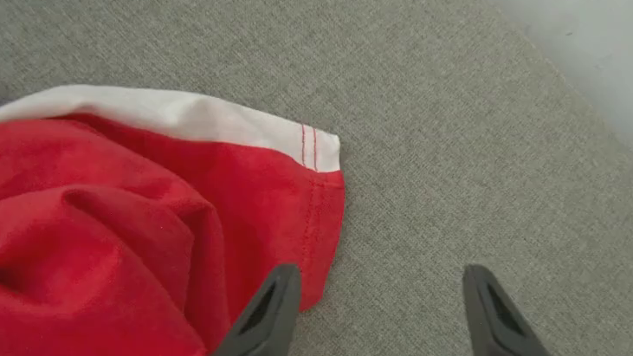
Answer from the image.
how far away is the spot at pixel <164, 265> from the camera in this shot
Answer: 13.1 cm
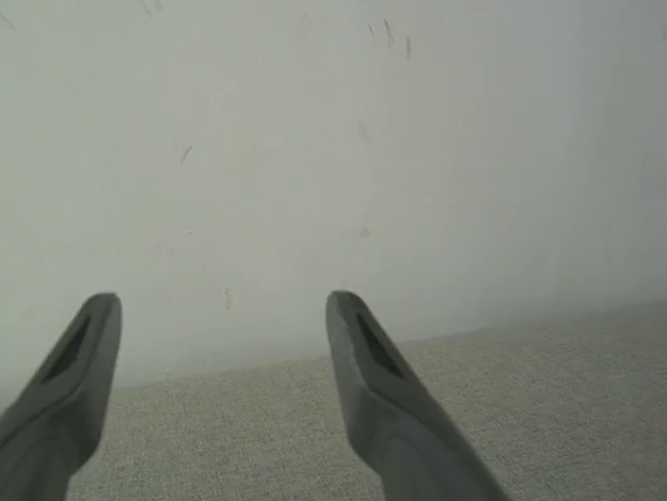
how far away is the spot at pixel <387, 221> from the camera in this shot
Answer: 48.3 cm
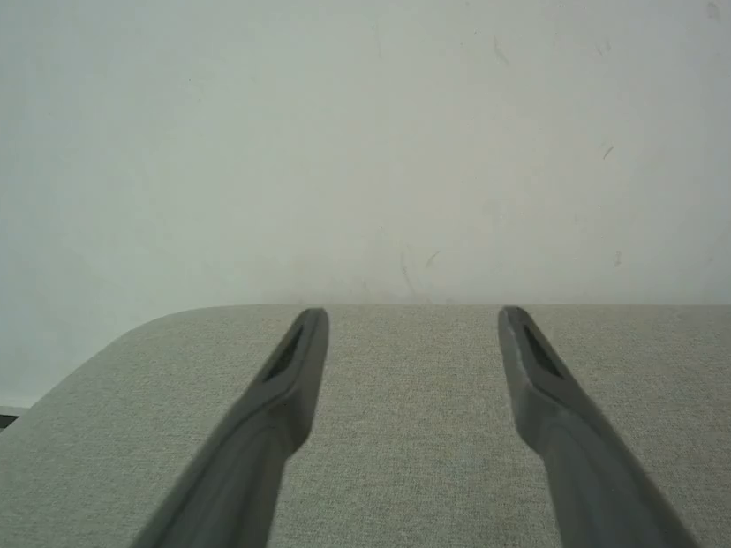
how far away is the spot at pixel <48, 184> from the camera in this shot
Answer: 61.6 cm
